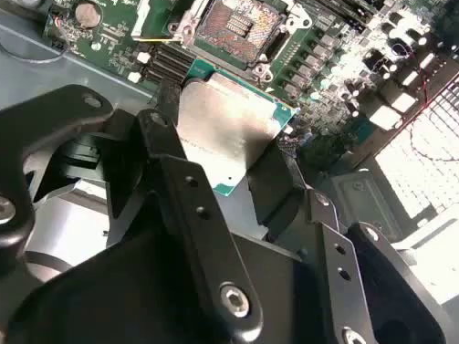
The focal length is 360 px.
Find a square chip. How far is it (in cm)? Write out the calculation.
Position in the image: (237, 26)
Edge pixels: (207, 10), (266, 41)
Size in pixels = √((266 - 207)² + (41 - 10)²) = 67 px
Actual size ≈ 5.6 cm
Distance from the camera = focal length · actual size / size in pixels = 360 · 5.6 / 67 = 30.1 cm
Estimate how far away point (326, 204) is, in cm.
11.9
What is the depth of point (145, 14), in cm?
29.0
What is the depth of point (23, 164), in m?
0.074
